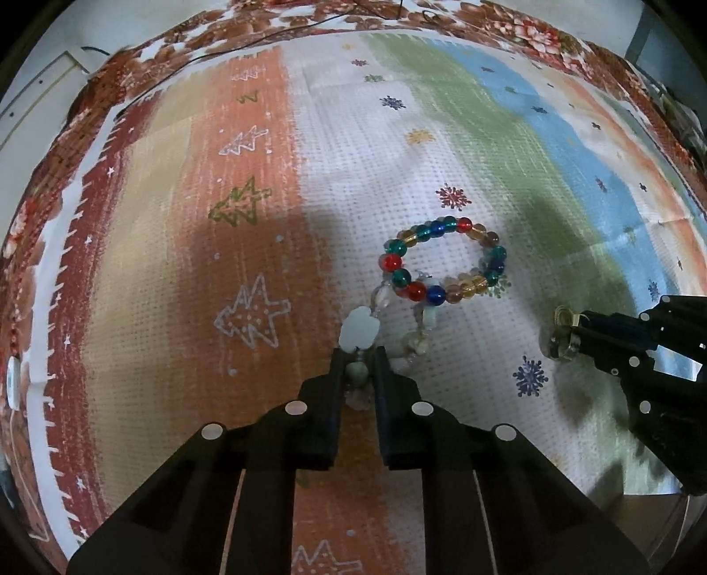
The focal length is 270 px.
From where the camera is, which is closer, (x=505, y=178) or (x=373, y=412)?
(x=373, y=412)

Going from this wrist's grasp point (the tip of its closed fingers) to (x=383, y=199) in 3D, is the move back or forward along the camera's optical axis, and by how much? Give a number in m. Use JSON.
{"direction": "forward", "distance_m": 0.022}

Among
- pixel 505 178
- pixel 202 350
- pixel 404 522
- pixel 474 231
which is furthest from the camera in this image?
pixel 505 178

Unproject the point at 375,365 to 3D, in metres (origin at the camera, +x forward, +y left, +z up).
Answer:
(0.105, -0.007, -0.029)

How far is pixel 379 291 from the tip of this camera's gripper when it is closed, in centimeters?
3.7

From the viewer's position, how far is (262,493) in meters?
0.04

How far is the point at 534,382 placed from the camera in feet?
0.38

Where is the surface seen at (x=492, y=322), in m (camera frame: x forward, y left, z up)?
(0.127, -0.069, -0.015)

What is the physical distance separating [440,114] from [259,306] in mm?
212

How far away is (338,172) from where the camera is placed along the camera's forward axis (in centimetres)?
16.0

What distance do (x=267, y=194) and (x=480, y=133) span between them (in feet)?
0.59

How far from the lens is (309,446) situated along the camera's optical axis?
6.6 cm

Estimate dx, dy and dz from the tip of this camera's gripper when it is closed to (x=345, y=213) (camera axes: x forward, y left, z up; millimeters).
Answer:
(17, 7, 79)

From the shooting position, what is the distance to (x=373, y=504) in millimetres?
92

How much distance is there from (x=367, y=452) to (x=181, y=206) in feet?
0.61

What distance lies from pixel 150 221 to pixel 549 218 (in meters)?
0.29

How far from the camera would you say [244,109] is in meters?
0.19

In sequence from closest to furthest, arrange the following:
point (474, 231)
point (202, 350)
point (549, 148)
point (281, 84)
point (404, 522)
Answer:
1. point (404, 522)
2. point (202, 350)
3. point (474, 231)
4. point (549, 148)
5. point (281, 84)

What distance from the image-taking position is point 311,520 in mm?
88

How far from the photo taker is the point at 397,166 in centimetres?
16.4

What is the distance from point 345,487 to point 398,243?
0.12m

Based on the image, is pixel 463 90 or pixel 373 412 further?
pixel 463 90

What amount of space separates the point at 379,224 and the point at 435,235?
31mm

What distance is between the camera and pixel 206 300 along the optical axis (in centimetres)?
12.8

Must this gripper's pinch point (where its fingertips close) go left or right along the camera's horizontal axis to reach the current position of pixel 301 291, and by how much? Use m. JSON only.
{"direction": "left", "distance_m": 0.027}

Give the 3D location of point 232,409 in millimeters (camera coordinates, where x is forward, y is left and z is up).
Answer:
(108, 58, -54)
